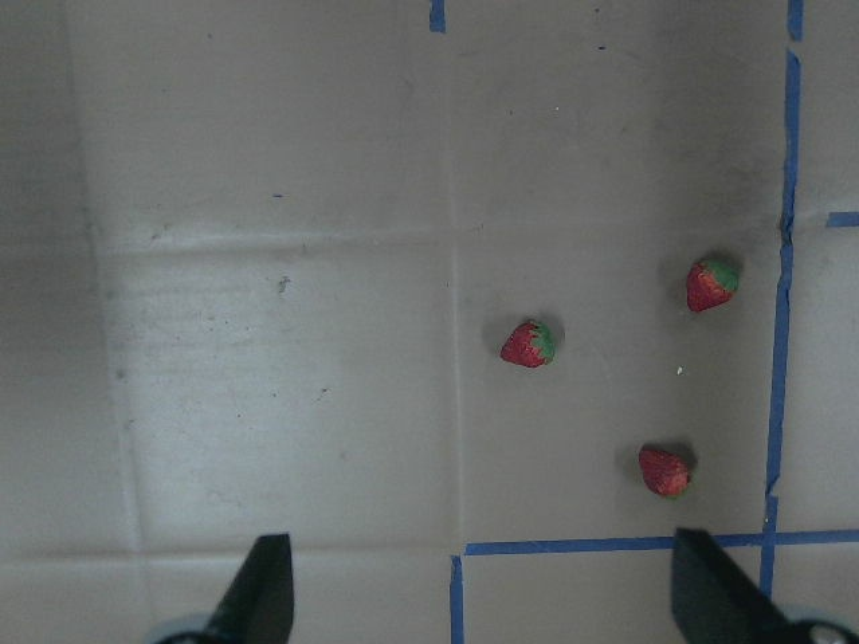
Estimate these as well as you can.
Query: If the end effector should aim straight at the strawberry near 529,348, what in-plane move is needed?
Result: 5.1 cm to the right and 1.5 cm up
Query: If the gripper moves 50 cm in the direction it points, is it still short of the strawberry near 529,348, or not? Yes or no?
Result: No
